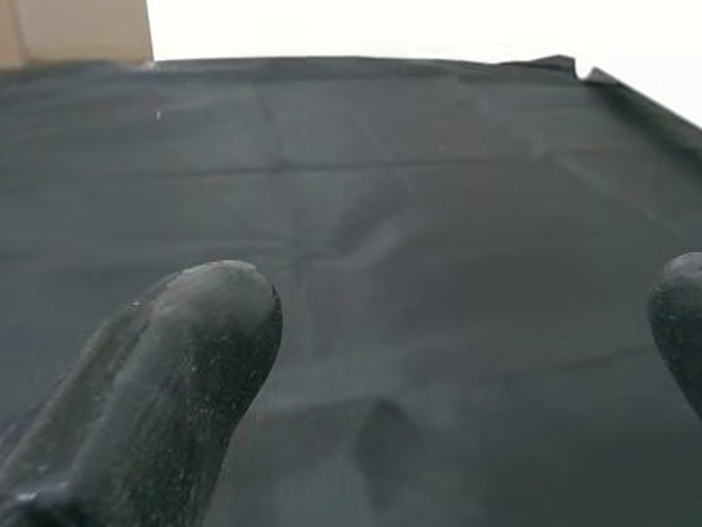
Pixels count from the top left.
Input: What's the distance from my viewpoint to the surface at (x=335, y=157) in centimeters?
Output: 44.8cm
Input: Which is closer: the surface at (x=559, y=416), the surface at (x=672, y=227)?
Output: the surface at (x=559, y=416)
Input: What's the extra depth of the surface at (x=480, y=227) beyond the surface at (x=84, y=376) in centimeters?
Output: 29.3cm
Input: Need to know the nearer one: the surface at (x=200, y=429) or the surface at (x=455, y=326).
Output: the surface at (x=200, y=429)
